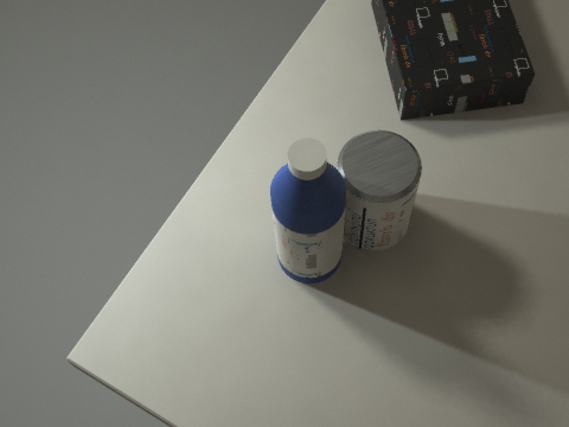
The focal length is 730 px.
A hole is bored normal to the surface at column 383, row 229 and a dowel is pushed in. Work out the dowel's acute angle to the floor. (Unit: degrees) 0 deg
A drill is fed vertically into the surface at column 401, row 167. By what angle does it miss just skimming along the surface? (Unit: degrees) 90 deg
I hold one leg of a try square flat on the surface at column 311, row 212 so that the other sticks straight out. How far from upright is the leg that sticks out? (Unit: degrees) 63 deg
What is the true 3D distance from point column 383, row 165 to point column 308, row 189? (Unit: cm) 9.6 cm
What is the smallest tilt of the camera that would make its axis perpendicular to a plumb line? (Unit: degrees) 63 deg
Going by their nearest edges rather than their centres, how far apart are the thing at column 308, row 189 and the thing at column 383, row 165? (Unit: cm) 0.4 cm
